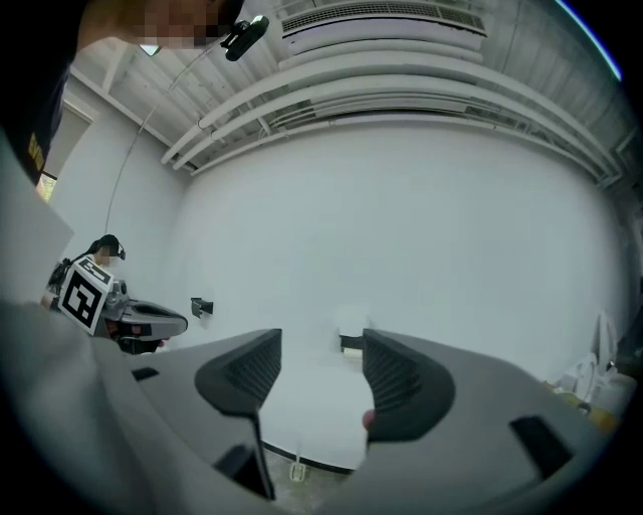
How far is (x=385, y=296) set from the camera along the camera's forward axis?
0.659 meters

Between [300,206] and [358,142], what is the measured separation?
0.618 meters

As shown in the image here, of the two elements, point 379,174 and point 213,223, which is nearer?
point 379,174

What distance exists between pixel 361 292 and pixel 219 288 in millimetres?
975

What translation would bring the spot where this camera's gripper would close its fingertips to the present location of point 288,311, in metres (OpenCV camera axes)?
(-0.175, 0.250, 0.670)

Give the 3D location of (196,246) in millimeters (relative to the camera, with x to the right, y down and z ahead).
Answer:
(-1172, -75, 1167)

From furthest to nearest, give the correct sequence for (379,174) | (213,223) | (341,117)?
(213,223)
(341,117)
(379,174)

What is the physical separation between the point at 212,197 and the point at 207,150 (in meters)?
0.992

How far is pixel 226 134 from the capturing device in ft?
3.181

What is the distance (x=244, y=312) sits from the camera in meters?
0.860

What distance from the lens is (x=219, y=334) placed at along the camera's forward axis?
0.888 metres

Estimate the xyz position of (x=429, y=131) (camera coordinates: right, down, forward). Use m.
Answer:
(0.760, -0.881, 0.762)

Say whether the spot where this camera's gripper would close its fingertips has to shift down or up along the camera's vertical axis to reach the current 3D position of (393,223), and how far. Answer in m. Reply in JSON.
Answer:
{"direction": "up", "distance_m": 0.211}

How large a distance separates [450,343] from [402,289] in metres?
0.362

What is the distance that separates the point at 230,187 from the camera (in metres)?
1.193

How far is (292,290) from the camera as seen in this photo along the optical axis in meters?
0.796

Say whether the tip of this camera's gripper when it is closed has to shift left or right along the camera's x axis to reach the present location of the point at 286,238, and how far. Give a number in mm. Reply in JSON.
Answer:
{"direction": "left", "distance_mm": 206}

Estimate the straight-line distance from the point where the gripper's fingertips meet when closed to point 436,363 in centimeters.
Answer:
8.2

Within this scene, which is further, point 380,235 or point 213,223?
point 213,223

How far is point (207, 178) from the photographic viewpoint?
4.638ft

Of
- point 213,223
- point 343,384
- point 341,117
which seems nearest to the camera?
point 343,384

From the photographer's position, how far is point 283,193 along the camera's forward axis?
969mm

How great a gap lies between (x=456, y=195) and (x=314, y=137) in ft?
3.539

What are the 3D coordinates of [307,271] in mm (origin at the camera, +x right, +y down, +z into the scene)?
(-78, 85, 795)

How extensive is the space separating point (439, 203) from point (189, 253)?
1.999m

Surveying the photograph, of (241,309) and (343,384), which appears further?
(241,309)

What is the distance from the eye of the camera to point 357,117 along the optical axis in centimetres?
84.5
